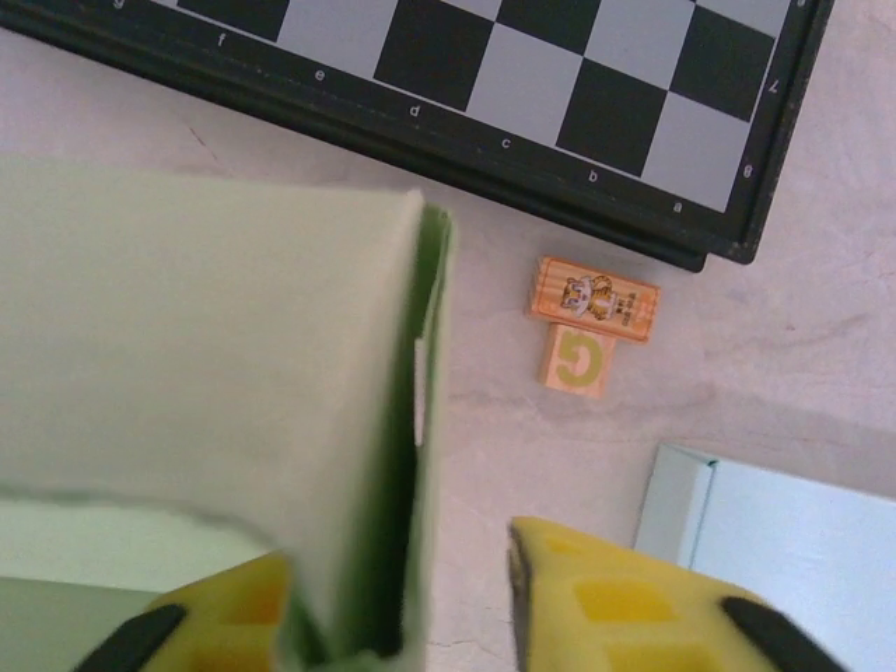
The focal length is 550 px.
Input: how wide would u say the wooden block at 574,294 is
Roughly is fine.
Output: 28 millimetres.
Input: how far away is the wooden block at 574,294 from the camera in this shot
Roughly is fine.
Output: 258 millimetres.
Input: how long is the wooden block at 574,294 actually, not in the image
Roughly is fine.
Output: 60 millimetres.
